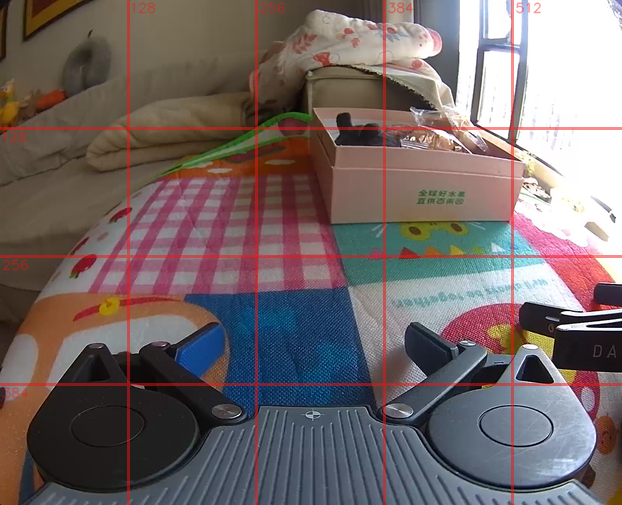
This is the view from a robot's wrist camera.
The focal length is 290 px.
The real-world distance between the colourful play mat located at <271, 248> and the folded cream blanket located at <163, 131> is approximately 53.7 cm.
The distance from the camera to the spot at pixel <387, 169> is 21.7 cm.
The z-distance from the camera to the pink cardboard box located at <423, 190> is 23.1 cm.
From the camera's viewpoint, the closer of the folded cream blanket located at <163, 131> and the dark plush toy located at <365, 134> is the dark plush toy.
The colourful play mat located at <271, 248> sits 22.2 cm from the camera.
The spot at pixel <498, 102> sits 218.9 cm from the camera.
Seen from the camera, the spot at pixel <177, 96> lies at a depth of 84.3 cm.
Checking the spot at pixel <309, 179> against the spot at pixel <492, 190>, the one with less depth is the spot at pixel <492, 190>.
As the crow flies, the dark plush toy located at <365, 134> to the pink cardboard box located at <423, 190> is 7.2 cm.
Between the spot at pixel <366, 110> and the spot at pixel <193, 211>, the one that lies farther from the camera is the spot at pixel <366, 110>.
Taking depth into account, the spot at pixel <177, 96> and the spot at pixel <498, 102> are 290.1 cm apart.
